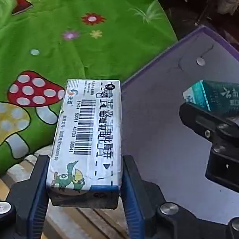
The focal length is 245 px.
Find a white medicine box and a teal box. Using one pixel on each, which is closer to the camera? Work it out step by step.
White medicine box: pixel (88, 137), depth ≈ 11.5 cm
Teal box: pixel (223, 97), depth ≈ 16.1 cm
Compare the depths: 11.5 < 16.1
Closer: white medicine box
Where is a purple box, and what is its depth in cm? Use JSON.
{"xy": [151, 77], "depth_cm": 34.4}
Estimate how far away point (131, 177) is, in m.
0.097
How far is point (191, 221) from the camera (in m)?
0.067
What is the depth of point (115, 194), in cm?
9.8
